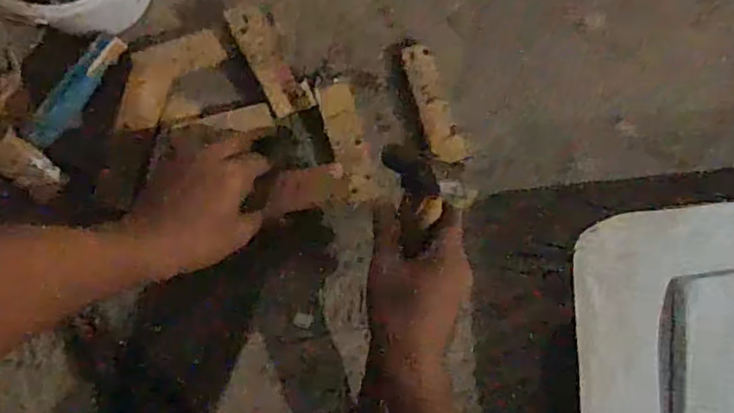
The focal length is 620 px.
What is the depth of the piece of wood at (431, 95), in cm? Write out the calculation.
Opposite edges: (409, 45), (454, 163)
Physical size ≈ 12.1 cm
Apparent size = √((454 − 409)² + (163 − 45)²) = 126 px
Depth = focal length × physical size / apparent size = 620 × 12.1 / 126 = 59.5 cm
